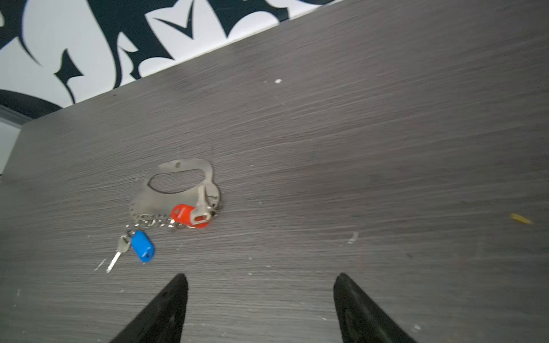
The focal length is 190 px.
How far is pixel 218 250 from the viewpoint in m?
0.23

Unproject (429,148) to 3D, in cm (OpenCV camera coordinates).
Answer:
(16.3, -2.3, 18.6)

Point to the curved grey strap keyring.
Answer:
(166, 203)

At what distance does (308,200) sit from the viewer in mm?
208

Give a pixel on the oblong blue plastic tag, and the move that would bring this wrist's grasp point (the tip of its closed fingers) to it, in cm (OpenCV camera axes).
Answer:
(142,246), offset (-16.0, 4.2, 16.5)

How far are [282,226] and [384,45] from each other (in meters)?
0.24

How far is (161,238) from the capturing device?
258 mm

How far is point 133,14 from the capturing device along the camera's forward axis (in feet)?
1.09

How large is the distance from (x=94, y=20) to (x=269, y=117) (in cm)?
36.2

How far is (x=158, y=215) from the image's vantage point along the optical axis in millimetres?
269

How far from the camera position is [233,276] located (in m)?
0.21

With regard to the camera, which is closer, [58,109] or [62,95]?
[62,95]

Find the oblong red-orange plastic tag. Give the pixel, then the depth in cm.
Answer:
[182, 213], 23.2 cm

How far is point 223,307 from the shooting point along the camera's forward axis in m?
0.20

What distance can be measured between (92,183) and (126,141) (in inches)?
3.62

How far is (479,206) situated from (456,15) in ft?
0.69

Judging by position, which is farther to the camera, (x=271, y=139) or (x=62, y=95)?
(x=62, y=95)

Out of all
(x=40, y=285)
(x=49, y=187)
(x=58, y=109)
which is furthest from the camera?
(x=58, y=109)

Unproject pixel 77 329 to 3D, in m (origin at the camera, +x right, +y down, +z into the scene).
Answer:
(-0.248, 0.197, 0.257)

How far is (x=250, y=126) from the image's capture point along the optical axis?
0.27 meters
